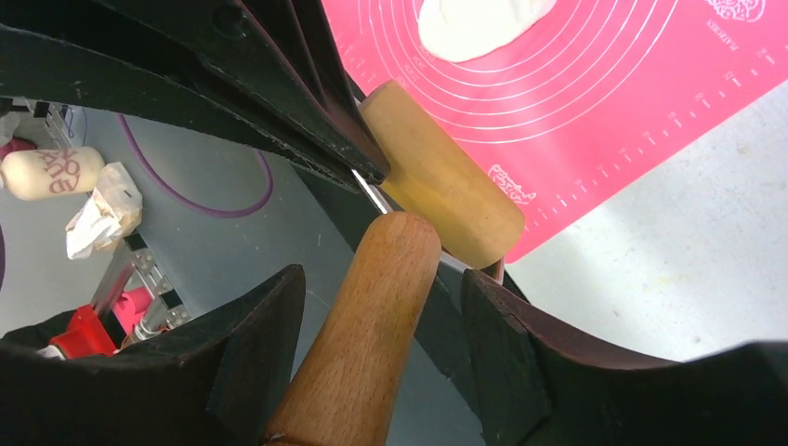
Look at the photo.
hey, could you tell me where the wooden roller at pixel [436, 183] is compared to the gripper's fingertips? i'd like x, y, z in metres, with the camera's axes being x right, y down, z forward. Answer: [0.022, -0.035, 0.024]
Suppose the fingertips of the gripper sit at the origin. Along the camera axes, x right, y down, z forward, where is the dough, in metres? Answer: [0.067, -0.184, 0.191]
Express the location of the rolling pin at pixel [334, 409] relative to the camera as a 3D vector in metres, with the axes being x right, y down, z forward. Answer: [-0.013, 0.044, 0.094]
